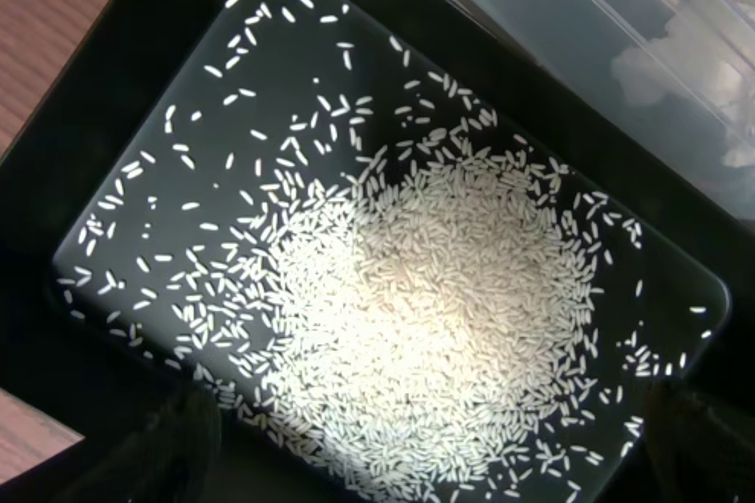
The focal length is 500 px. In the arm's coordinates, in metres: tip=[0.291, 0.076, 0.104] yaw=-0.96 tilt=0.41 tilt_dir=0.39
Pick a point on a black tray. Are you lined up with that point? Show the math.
Black tray: at (16, 342)
Spot straight below the gripper: (400, 296)
Gap right in the picture ~ -0.136 m
Gap up in the picture ~ -0.012 m
Picture right, in the arm's axes = (cos(yaw), sin(yaw)) = (cos(-0.96), sin(-0.96)) = (0.574, -0.819)
Picture up, in the arm's axes = (-sin(yaw), cos(yaw)) = (0.819, 0.574)
Move = gap right * picture right + gap up * picture up = -0.136 * (0.574, -0.819) + (-0.012) * (0.819, 0.574) = (-0.088, 0.104) m
Goal = tip + move = (0.291, 0.076) + (-0.088, 0.104) = (0.203, 0.180) m
Distance to move = sqrt((-0.088)**2 + 0.104**2) = 0.136 m
Lined up (within 0.02 m)? 0.136 >= 0.02, so no
